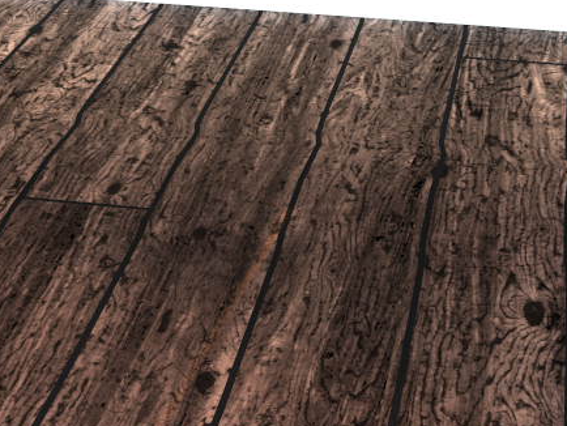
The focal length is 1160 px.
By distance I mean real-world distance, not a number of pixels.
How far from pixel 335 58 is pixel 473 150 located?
0.41 m

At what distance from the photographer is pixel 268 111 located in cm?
205

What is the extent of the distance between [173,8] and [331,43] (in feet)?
1.21

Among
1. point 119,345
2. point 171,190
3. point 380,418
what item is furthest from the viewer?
point 171,190

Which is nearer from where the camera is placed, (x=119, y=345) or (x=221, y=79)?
(x=119, y=345)

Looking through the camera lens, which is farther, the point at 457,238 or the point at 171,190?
the point at 171,190

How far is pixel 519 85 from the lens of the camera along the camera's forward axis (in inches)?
82.9

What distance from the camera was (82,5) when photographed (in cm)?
244

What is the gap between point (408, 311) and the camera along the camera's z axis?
5.22 feet

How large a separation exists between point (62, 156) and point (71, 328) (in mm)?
443

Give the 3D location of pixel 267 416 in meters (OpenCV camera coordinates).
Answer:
(-0.02, 0.25, 1.45)

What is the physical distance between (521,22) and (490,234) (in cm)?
72

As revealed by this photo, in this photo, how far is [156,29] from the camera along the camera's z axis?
2.34 metres

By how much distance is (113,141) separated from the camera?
1982 millimetres

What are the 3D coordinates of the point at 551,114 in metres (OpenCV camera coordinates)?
(0.47, -0.17, 2.01)

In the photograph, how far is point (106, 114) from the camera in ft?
6.76

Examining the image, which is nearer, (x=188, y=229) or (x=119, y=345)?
(x=119, y=345)

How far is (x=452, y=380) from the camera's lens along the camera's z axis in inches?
58.3

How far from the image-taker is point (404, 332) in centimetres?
156

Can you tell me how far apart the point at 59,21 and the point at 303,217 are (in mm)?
866

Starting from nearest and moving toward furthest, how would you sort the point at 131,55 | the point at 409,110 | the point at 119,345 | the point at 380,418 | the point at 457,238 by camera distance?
the point at 380,418 < the point at 119,345 < the point at 457,238 < the point at 409,110 < the point at 131,55

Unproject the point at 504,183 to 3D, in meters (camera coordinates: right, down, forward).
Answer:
(0.36, -0.05, 1.84)

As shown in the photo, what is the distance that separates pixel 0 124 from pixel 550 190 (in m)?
0.95
